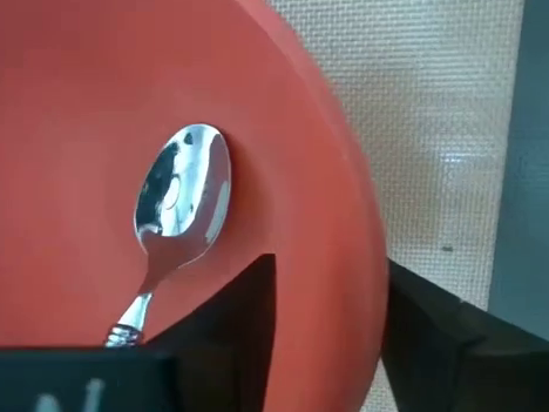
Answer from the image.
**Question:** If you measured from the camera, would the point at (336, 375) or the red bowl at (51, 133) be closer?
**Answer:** The point at (336, 375).

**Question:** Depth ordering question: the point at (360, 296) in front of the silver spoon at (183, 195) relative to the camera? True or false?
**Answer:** true

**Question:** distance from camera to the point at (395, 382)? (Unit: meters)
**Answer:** Looks like 0.084m.

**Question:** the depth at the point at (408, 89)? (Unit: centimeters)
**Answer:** The depth is 12.7cm.

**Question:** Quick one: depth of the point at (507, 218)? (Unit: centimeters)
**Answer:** Estimated at 12.9cm.

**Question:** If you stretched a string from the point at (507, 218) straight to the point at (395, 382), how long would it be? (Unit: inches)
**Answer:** About 3.1in apart.

